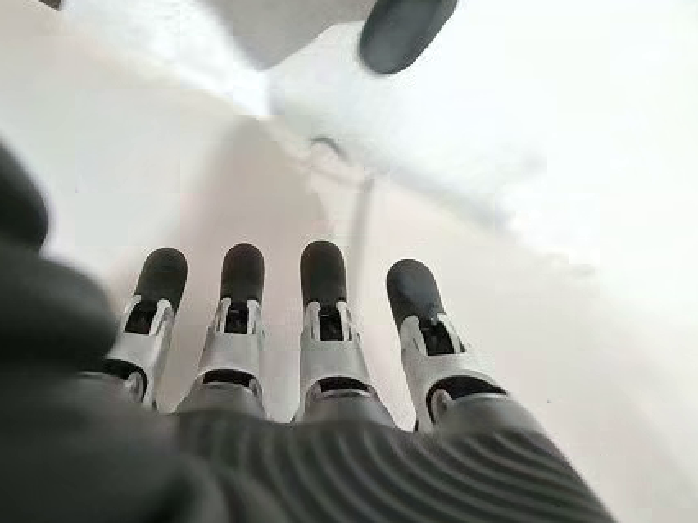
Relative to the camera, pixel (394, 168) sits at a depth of 537 mm.
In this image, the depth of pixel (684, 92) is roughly 497 mm.
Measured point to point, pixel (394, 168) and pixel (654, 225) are 244 mm apart.
